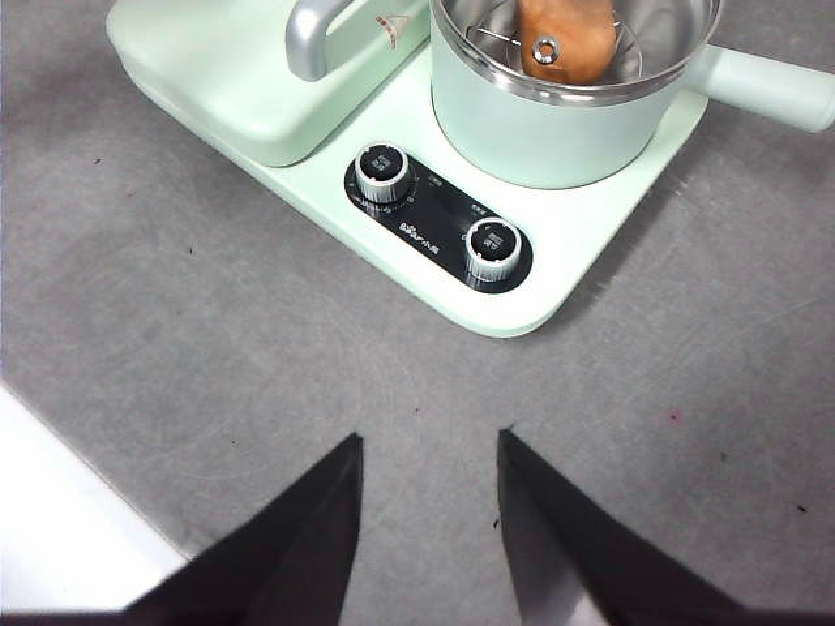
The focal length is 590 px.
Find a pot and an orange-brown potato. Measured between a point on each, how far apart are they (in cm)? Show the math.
Pot: at (531, 131), depth ~ 32.5 cm
Orange-brown potato: at (581, 25), depth ~ 31.4 cm
Gap across the image ~ 5.8 cm
Depth gap = 32.5 - 31.4 = 1.1 cm
Distance = sqrt(gap across the image**2 + depth gap**2) = sqrt(5.8**2 + 1.1**2) = 5.9 cm
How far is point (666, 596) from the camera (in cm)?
6.8
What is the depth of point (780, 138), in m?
0.455
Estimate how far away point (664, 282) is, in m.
0.413
